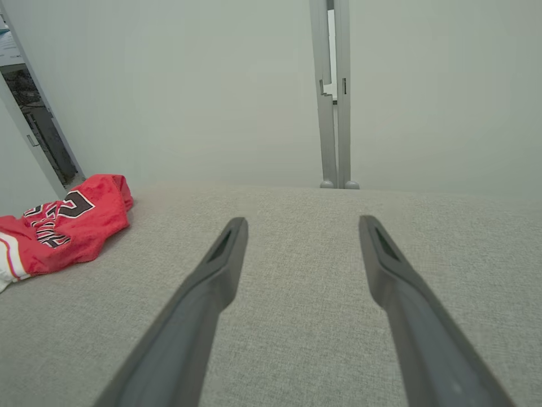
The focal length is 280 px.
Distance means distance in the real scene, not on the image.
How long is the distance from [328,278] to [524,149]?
1.999 ft

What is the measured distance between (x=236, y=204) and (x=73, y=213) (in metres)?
0.239

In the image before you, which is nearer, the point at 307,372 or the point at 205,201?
the point at 307,372

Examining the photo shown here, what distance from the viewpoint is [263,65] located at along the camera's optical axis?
2.264 ft

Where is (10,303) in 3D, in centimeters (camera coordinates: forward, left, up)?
(33.7, 30.7, -11.8)

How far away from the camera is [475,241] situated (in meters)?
0.290

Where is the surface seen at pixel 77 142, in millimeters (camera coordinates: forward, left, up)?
(1089, 731, 232)

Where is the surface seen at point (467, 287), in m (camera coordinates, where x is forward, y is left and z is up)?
(0.240, -0.180, -0.077)

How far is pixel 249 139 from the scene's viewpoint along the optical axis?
2.658 ft

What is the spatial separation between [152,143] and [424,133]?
0.821 m

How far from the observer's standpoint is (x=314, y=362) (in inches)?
8.27

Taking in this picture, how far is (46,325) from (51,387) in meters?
0.080

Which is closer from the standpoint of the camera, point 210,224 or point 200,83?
point 210,224

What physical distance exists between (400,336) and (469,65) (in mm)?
671

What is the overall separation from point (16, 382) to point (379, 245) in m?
0.340

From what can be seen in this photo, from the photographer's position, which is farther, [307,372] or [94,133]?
[94,133]

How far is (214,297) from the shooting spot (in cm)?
7.9

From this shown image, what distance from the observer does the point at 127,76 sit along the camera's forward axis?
0.857 m

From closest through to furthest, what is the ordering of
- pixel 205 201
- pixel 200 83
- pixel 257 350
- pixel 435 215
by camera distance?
pixel 257 350
pixel 435 215
pixel 205 201
pixel 200 83

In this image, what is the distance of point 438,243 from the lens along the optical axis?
29.5cm

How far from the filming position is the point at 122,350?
25.4 cm

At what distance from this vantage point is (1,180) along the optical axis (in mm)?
789

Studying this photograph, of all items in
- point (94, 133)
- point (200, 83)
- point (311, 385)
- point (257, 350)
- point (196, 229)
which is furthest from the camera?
point (94, 133)
